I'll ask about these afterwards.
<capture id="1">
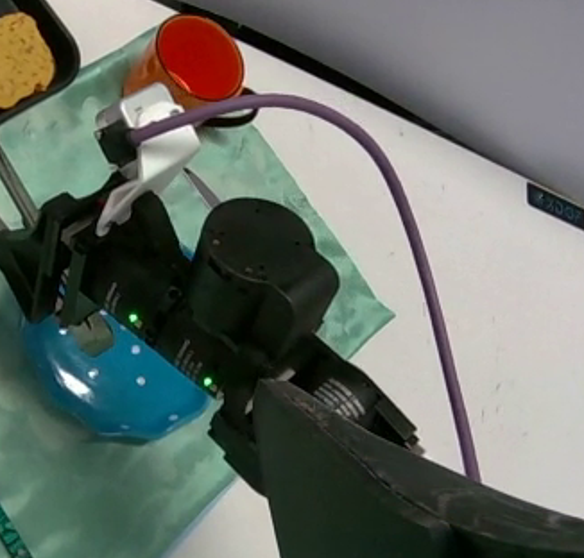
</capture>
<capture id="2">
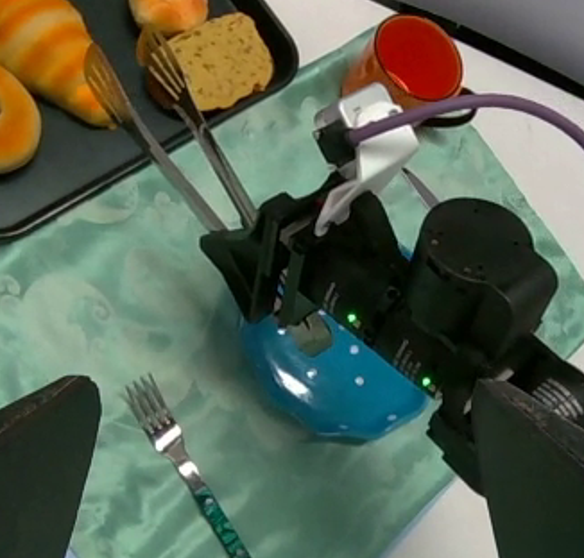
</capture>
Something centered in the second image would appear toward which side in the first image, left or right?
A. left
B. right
A. left
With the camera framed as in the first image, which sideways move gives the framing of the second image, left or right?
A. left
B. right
A. left
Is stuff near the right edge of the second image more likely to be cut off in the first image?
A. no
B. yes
A. no
